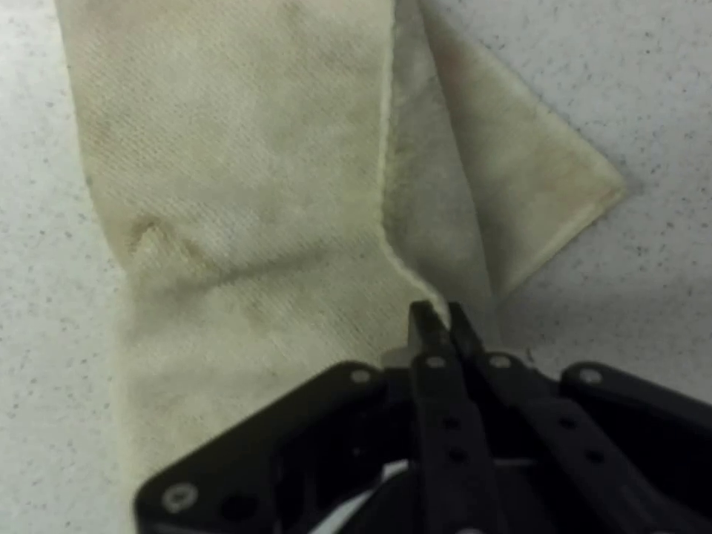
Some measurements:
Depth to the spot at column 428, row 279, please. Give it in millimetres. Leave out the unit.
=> 195
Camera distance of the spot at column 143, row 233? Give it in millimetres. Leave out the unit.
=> 197
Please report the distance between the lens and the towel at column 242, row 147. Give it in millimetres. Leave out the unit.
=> 194
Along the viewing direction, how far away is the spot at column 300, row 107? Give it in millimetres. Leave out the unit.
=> 189
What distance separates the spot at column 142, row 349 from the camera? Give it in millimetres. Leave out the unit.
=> 212
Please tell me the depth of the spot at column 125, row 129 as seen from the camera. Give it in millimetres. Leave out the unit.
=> 188
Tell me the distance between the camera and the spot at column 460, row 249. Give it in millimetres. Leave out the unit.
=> 195
